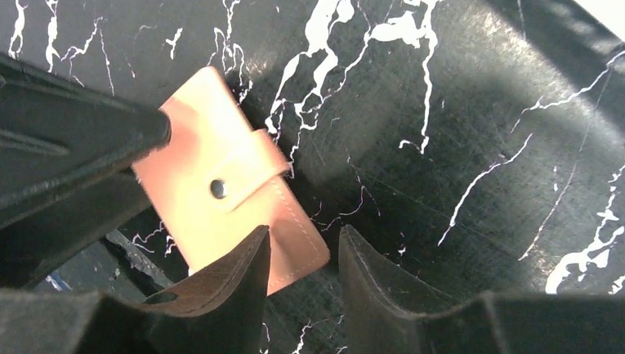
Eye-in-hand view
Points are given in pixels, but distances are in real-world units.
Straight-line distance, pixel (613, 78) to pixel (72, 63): 27.0 centimetres.
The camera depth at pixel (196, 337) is 6.0 centimetres.
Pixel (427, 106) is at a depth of 13.7 centimetres.
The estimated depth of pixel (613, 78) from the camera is 11.3 centimetres.
